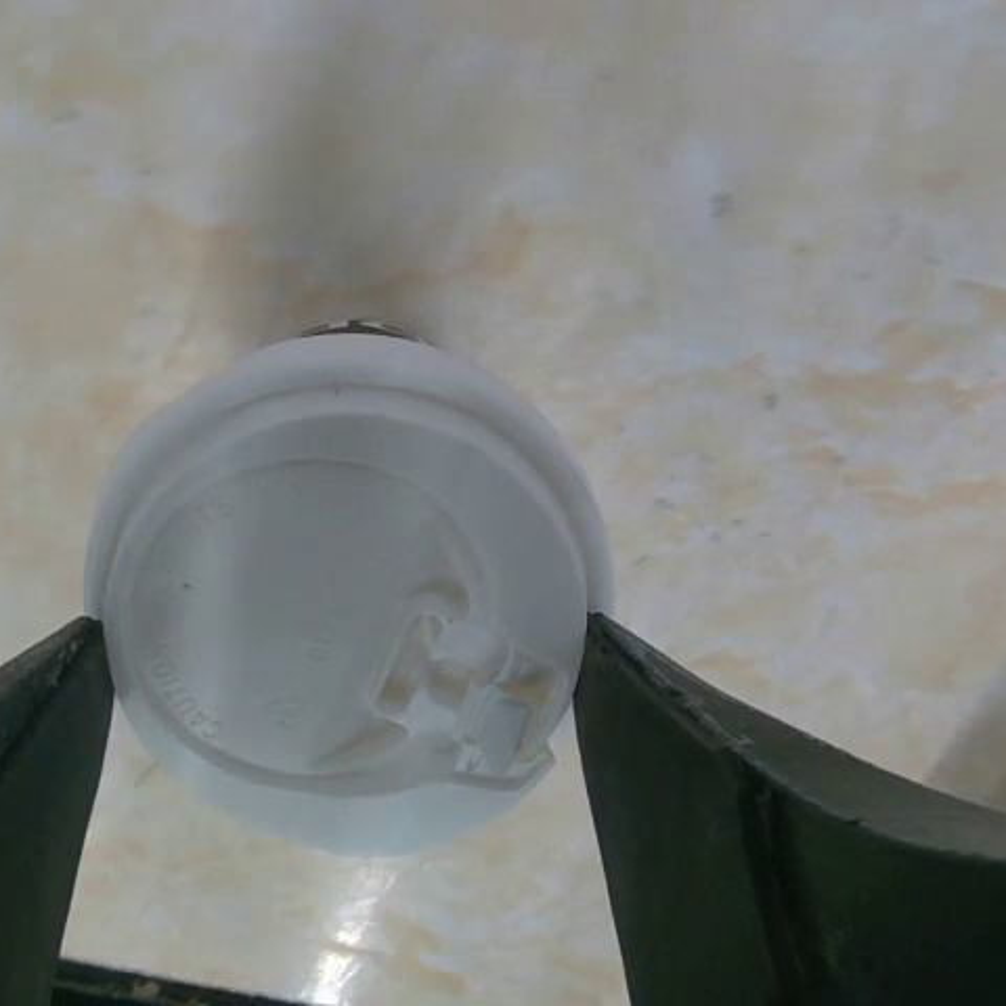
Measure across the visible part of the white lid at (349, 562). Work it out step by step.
Actual span ≈ 8.5 cm
Endpoints: (255, 824), (428, 347)
Span in pixels = sqrt((428 - 255)^2 + (824 - 347)^2) = 507 px
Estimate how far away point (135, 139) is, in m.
0.224
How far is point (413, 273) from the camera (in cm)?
23.7
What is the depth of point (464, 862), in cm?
31.2
